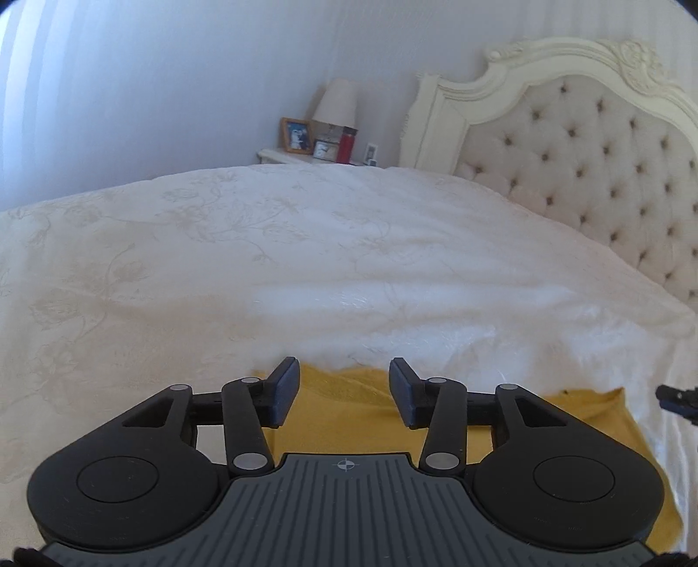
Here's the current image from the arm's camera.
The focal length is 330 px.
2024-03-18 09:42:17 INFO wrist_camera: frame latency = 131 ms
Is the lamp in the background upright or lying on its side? The lamp is standing upright.
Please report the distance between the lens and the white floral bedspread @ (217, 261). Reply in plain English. Around 348 millimeters.
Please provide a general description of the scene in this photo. The photo shows a bedroom in which a bed with a pale, faintly patterned cover fills much of the view. A mustard-yellow fabric item lies on the bed behind a black gripper, and a cream headboard with button tufting stands to the right. In the background, a lamp and framed pictures rest on a light-coloured surface near the wall.
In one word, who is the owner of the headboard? Unknown; the photo cannot show who owns it.
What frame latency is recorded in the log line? 131 ms
